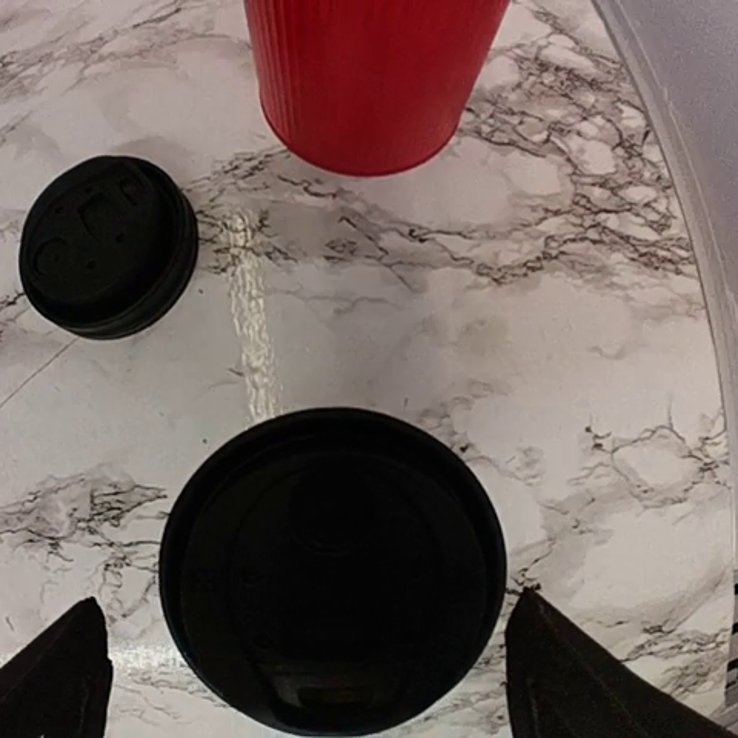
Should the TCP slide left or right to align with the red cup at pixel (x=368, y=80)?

Right.

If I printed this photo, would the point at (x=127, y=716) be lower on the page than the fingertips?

Yes.

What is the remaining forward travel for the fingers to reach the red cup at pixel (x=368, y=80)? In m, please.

About 0.133 m.

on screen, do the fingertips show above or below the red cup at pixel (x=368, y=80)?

Below.

